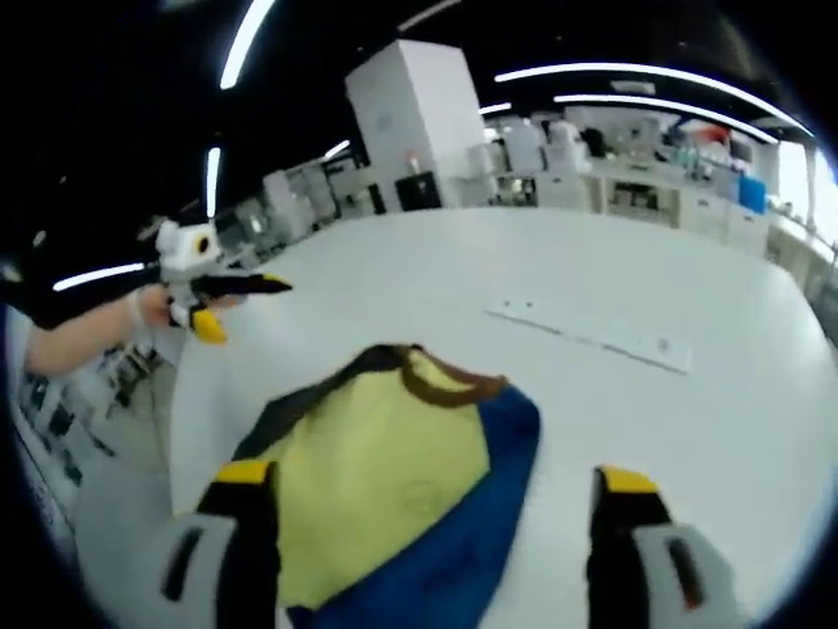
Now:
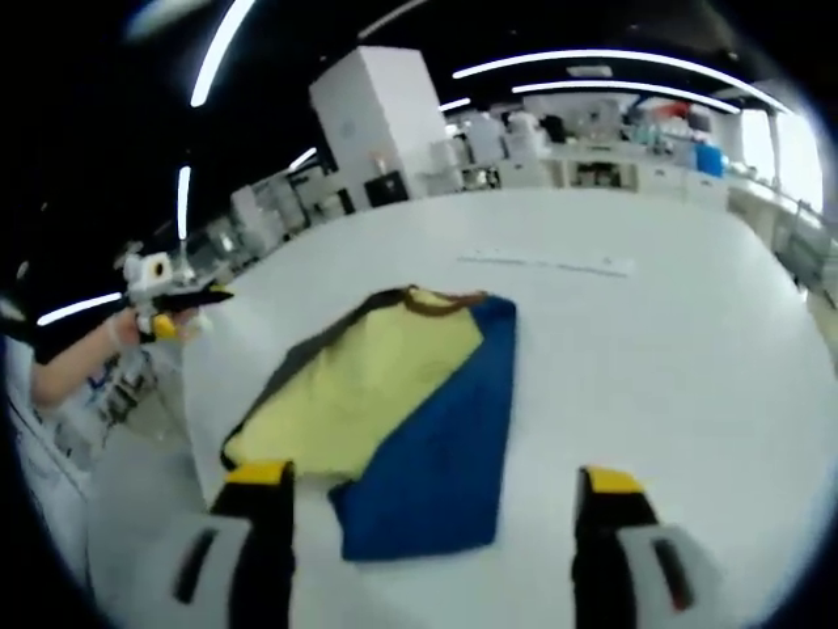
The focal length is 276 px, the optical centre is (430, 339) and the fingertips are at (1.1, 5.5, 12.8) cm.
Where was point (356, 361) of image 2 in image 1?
[336, 447]
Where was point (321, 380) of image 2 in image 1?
[294, 459]
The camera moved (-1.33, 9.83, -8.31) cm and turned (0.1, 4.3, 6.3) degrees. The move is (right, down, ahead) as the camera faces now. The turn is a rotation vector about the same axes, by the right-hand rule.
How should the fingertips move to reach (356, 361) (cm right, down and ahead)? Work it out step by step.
Match in image 1: (336, 447)
Lens distortion: too large to triangulate
Depth ~ 33.7 cm
Right of the camera ~ -9.2 cm
Down from the camera ~ 2.7 cm
From the fingertips = (right, down, depth) - fingertips = (-9.2, 2.7, 33.7) - (1.1, 5.5, 12.8) = (-10.3, -2.8, 20.9) cm
Would closing now pinch that exact spot? no
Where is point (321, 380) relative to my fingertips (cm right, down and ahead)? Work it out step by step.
Match in image 1: (294, 459)
Lens distortion: too large to triangulate
Depth ~ 32.5 cm
Right of the camera ~ -13.7 cm
Down from the camera ~ 5.1 cm
From the fingertips = (right, down, depth) - fingertips = (-13.7, 5.1, 32.5) - (1.1, 5.5, 12.8) = (-14.8, -0.4, 19.7) cm
Would closing now pinch that exact spot? no
